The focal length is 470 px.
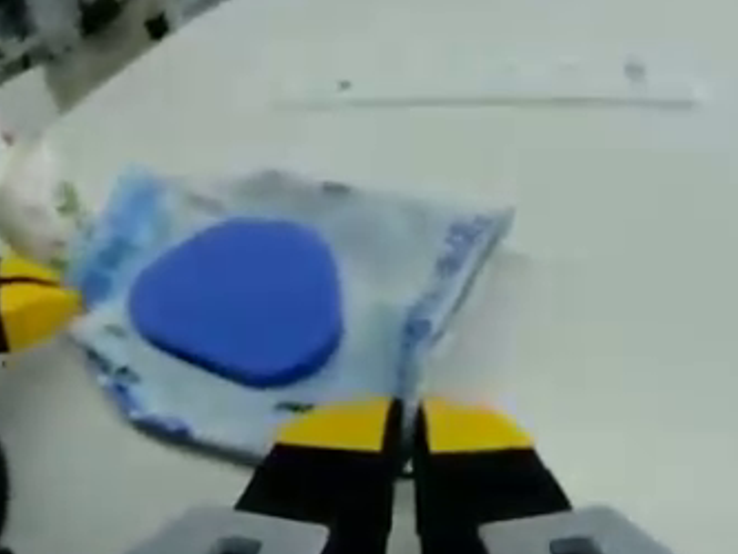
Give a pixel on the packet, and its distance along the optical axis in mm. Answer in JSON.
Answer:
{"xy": [455, 275], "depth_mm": 154}

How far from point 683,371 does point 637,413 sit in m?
0.021

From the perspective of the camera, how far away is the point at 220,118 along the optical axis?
1.133 ft

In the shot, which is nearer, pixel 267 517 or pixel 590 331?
pixel 267 517

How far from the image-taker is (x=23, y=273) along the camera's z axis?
7.56 inches

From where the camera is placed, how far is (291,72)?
37.1 cm

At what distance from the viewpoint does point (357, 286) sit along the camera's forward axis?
173mm

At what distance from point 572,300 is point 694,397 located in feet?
0.184

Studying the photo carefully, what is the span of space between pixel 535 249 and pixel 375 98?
0.559 ft

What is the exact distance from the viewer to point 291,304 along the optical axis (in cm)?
17.3

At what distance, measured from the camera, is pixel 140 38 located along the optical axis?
4.080 meters

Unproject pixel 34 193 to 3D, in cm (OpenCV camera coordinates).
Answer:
(-18.1, -3.5, 20.4)

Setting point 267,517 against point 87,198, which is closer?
point 267,517

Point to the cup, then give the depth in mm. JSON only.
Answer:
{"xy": [32, 207], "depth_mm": 204}

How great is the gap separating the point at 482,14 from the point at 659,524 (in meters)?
0.389

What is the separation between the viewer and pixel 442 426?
0.102 metres

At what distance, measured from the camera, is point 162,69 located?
1.736 ft

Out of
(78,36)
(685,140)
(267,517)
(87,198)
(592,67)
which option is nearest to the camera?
(267,517)

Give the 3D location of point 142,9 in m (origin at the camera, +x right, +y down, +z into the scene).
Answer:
(-2.486, -2.705, 3.981)
